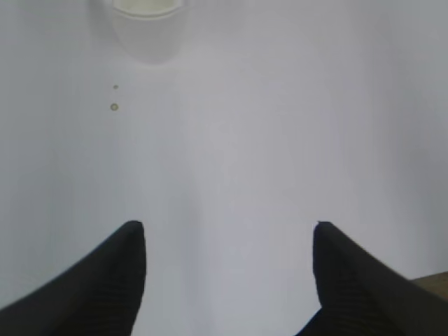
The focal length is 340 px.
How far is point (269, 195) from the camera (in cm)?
32.0
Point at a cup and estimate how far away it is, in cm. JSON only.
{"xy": [148, 31], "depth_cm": 28.0}
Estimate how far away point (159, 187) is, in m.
0.308
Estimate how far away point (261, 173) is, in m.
0.323
